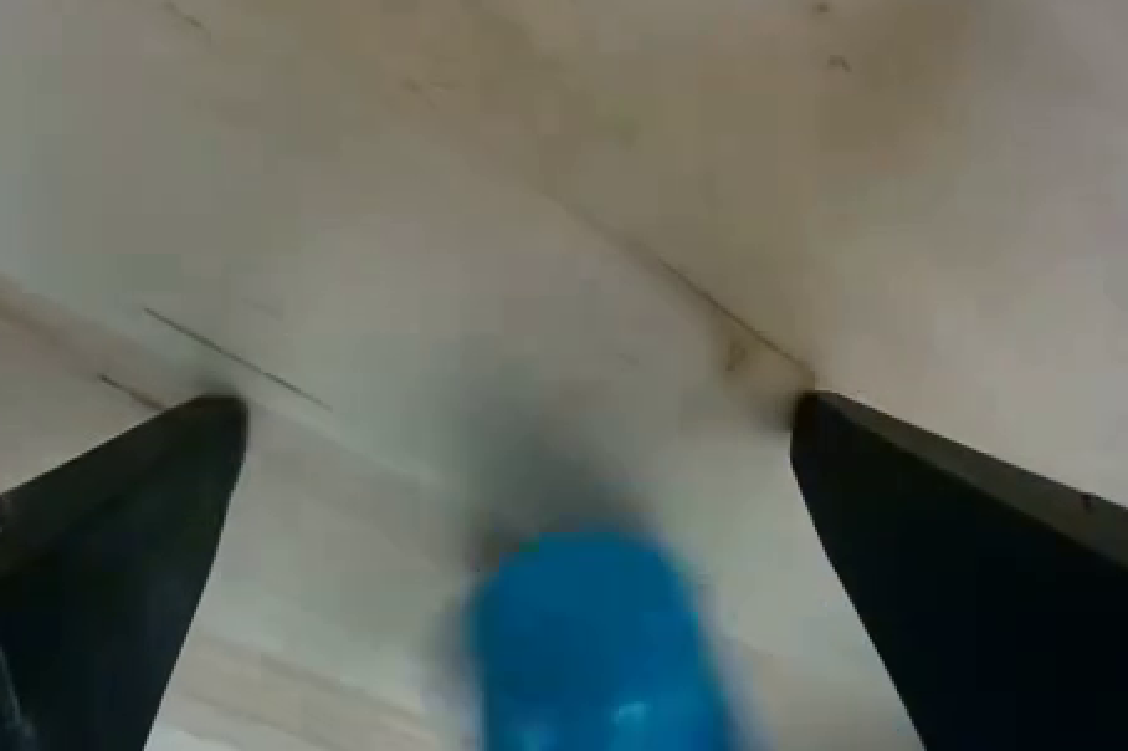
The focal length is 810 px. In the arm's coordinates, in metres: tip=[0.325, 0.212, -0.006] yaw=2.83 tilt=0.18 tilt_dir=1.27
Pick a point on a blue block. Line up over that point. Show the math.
Blue block: pixel (590, 640)
Spot straight below the gripper: (533, 421)
Offset right in the picture ≈ 0.008 m
Offset up in the picture ≈ -0.024 m
Picture right, in the arm's axes = (cos(yaw), sin(yaw)) = (cos(2.83), sin(2.83)) = (-0.952, 0.307)
Picture up, in the arm's axes = (-sin(yaw), cos(yaw)) = (-0.307, -0.952)
Move = offset right × picture right + offset up × picture up = 0.008 × (-0.952, 0.307) + (-0.024) × (-0.307, -0.952) = (0.000, 0.025) m
Goal = tip + move = (0.325, 0.212) + (0.000, 0.025) = (0.325, 0.237) m
Distance to move = √(0.000² + 0.025²) = 0.025 m
Lined up before the move (within 0.02 m)? 0.025 ≥ 0.02, so no
